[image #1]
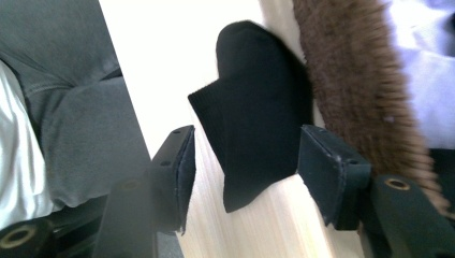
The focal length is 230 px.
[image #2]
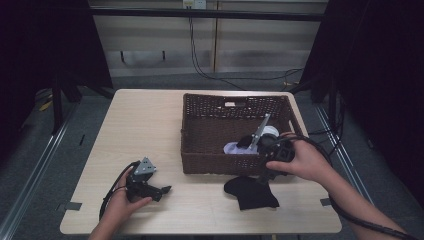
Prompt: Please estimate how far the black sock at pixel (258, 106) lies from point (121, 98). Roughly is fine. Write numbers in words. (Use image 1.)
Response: Nine inches

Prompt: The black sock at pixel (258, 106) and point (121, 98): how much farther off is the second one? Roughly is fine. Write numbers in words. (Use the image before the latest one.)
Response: Five inches

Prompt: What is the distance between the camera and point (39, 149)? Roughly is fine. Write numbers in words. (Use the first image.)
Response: Thirteen inches

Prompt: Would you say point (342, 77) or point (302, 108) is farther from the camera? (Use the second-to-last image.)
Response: Point (302, 108)

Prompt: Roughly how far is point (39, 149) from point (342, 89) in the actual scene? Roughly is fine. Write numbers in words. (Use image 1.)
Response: Fifteen inches

